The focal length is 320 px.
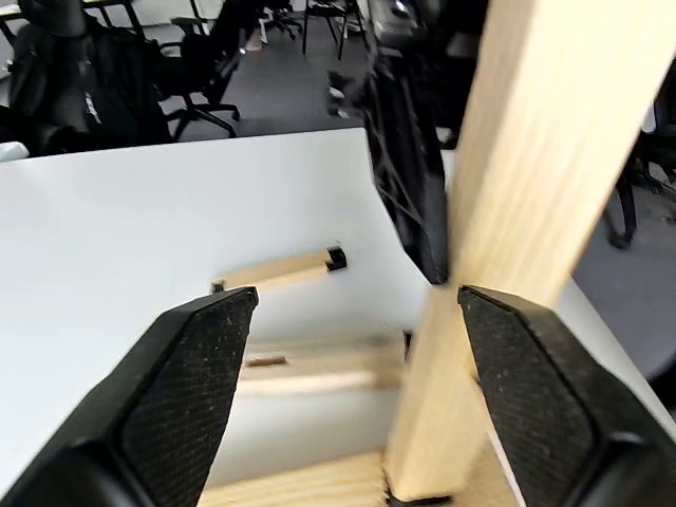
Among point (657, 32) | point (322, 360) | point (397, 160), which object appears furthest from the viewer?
point (322, 360)

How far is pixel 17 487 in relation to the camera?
0.041 m

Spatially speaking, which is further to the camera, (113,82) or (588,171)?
(113,82)

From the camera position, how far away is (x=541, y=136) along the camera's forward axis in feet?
0.261

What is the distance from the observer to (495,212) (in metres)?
0.092

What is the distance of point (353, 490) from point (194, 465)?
145 mm

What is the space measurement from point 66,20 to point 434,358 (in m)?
1.251

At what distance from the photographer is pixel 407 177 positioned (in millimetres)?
105

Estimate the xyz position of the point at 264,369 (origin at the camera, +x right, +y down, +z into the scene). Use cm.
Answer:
(-5.9, 6.8, 22.6)

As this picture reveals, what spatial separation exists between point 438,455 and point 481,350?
10.2 centimetres

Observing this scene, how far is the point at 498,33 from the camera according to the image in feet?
0.254

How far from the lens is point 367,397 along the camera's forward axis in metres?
0.217

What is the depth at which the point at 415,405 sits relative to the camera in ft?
0.473

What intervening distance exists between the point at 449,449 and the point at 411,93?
15.5cm

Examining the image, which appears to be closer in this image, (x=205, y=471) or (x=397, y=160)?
(x=205, y=471)

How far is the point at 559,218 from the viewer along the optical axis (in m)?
0.092

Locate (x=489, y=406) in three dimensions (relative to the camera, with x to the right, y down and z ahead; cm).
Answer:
(3.5, 3.3, 8.0)

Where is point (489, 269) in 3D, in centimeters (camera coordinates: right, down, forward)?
(4.5, -0.1, 10.1)

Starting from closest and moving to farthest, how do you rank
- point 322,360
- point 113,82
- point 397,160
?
point 397,160, point 322,360, point 113,82

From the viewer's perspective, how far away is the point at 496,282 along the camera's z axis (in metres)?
0.103

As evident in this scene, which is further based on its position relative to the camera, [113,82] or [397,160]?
[113,82]

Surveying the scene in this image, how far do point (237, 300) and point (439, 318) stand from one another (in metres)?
0.070

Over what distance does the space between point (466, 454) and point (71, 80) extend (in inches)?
47.89
